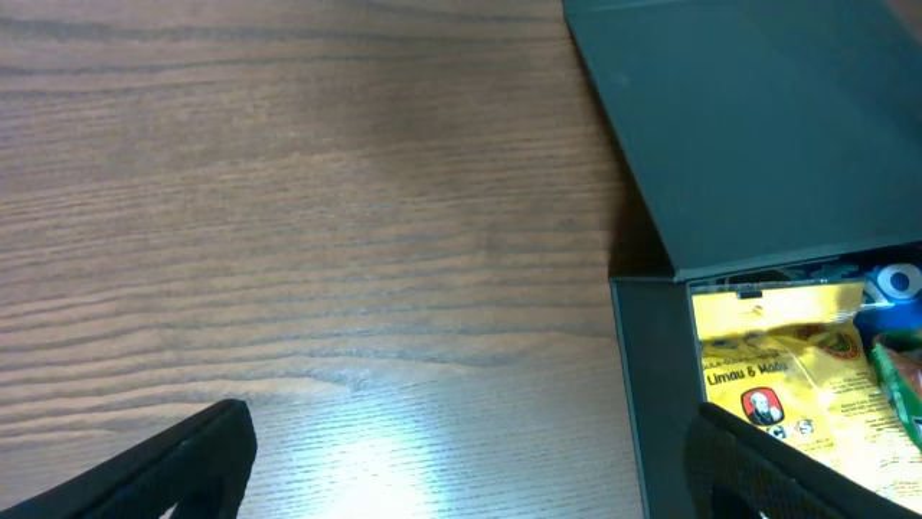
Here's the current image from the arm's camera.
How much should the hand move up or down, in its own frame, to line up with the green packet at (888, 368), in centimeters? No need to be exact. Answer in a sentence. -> For the arm to point straight at the green packet at (888, 368), its up/down shift in the gripper's own frame is 7 centimeters down.
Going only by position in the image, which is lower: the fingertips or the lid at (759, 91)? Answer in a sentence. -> The fingertips are lower in the image.
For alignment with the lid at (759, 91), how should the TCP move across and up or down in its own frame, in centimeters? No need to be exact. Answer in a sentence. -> In the tool frame, pointing the fingers straight at the lid at (759, 91) calls for a shift of 16 centimeters right and 4 centimeters up.
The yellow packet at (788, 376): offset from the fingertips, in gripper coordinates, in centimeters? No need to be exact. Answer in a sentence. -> In the end effector's own frame, reaching the yellow packet at (788, 376) takes a move of 15 centimeters right, 7 centimeters down and 10 centimeters forward.
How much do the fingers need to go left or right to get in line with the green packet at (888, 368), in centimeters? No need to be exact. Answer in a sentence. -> For the fingers to line up with the green packet at (888, 368), the hand should shift 20 centimeters right.
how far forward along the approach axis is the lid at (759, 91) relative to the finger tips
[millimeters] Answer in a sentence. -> The fingertips would draw even with the lid at (759, 91) after a forward move of 200 millimeters.
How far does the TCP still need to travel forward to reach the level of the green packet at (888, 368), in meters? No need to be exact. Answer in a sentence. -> Projected onto the approach axis, the distance from the fingertips to the green packet at (888, 368) comes to 0.10 meters.
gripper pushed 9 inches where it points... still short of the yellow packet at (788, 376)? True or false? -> false
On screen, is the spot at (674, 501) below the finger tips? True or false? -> True.
